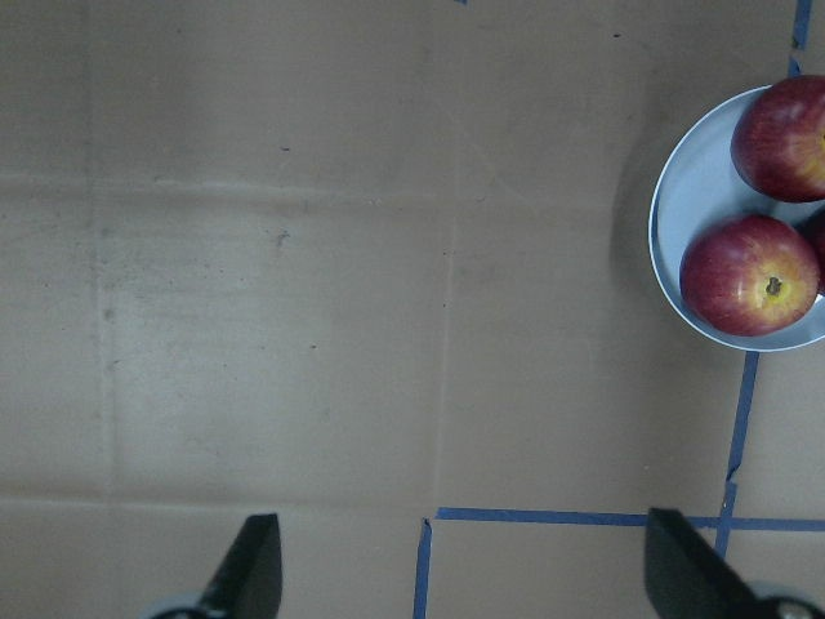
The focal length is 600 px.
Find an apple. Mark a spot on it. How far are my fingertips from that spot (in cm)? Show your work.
Where the fingertips would meet: at (460, 529), depth ≈ 16.0 cm
Apple: at (749, 277), depth ≈ 36.5 cm
Ahead = object depth − fingertip depth = 36.5 − 16.0 = 20.5 cm
Right of the fingertips ≈ 19.1 cm
Down from the fingertips ≈ -7.7 cm
Straight-line distance = √(ahead² + right² + down²) = √(20.5² + 19.1² + (-7.7)²) = 29.1 cm
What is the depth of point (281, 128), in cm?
40.9
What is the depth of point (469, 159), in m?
0.416
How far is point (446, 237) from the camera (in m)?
0.426
